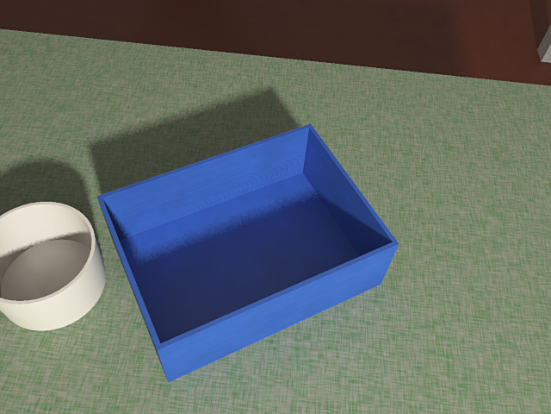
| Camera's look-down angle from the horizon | 54 degrees |
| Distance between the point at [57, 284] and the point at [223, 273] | 0.163 m |
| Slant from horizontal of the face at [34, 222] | 87 degrees |
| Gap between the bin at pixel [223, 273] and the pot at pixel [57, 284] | 0.013 m |
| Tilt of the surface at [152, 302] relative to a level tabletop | 0 degrees |
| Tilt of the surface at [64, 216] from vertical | 2 degrees |
